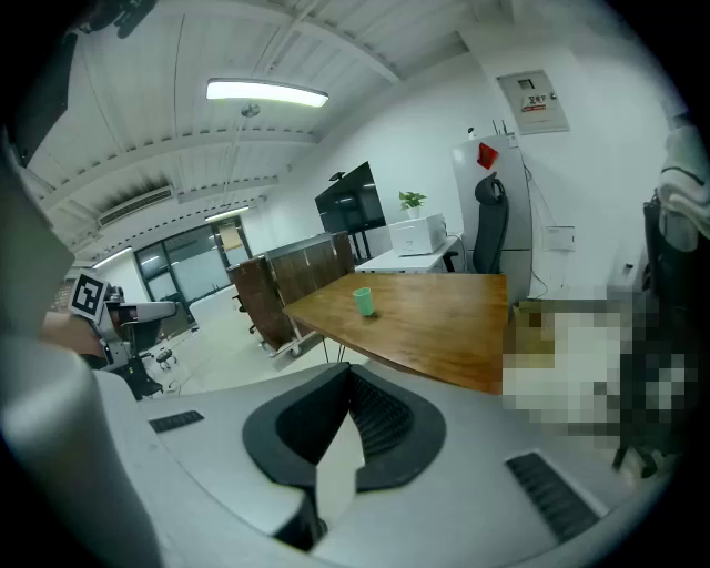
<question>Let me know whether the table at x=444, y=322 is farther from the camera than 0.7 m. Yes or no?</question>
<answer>no</answer>
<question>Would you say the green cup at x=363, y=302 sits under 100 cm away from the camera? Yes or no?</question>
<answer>yes</answer>
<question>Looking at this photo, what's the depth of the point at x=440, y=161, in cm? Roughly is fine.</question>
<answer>145 cm</answer>
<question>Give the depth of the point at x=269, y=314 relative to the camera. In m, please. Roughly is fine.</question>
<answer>1.41 m</answer>
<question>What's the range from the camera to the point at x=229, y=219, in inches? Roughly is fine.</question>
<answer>172 in</answer>
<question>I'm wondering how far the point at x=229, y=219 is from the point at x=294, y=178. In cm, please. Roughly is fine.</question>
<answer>282 cm</answer>
